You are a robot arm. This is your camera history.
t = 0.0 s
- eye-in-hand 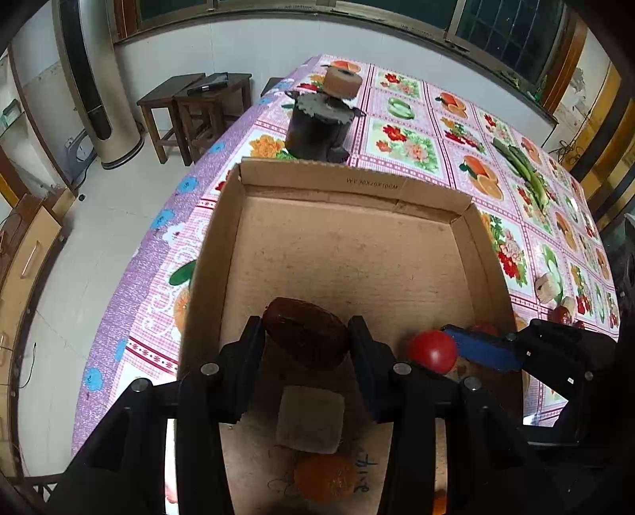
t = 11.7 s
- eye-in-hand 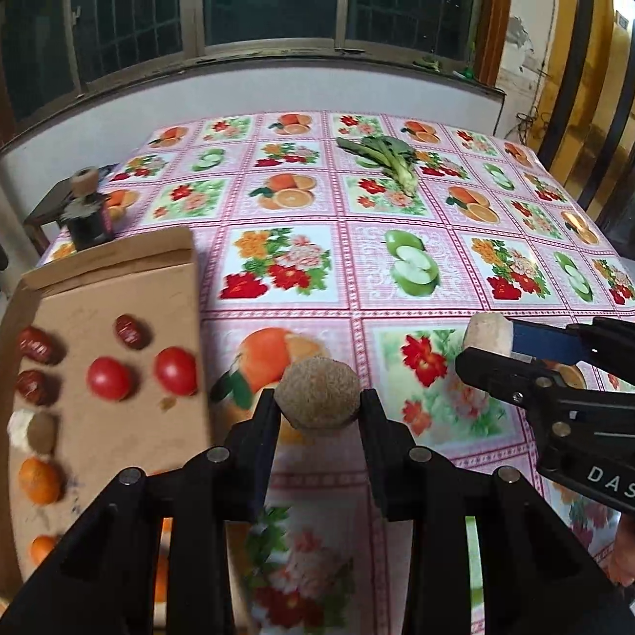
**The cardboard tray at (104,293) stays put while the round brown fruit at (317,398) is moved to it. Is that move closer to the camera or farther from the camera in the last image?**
Farther.

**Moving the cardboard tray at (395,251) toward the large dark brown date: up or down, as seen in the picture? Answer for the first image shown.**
Down.

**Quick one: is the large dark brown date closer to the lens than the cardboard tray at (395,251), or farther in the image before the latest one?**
Closer.

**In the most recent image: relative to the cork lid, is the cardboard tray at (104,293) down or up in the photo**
Down.

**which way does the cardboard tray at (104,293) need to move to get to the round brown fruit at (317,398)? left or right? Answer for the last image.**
Right.

